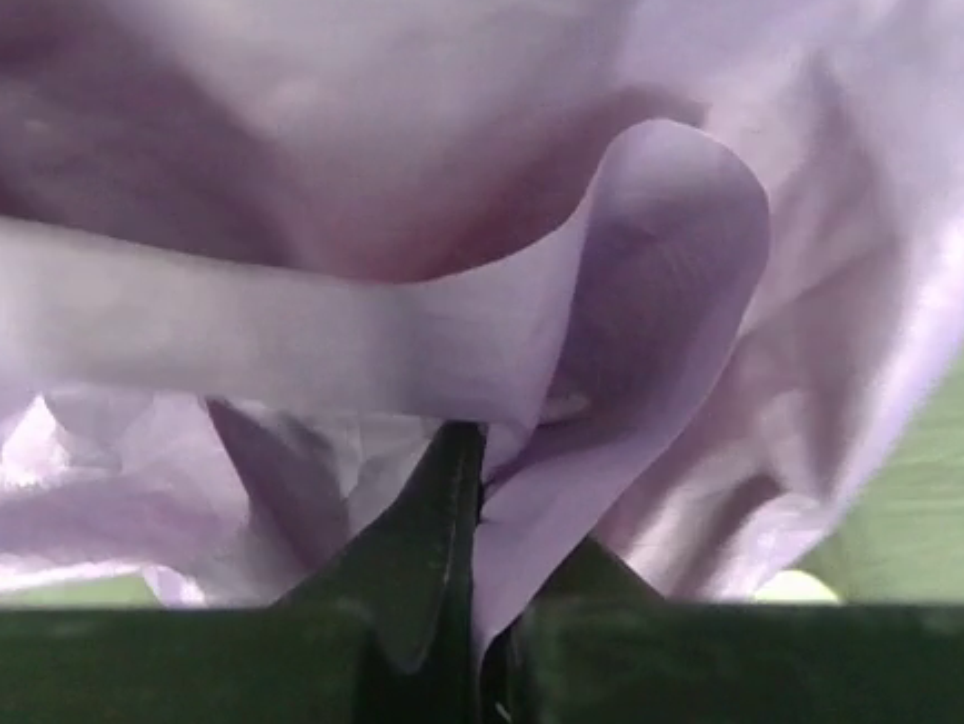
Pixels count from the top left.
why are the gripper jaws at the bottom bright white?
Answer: They aren't, they're dark, almost black-green.
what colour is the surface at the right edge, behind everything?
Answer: Light green
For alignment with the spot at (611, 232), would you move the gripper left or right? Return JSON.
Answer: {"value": "right"}
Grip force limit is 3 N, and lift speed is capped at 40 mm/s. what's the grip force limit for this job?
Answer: 3 N
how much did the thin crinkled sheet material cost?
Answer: Can't tell its price from the photo.
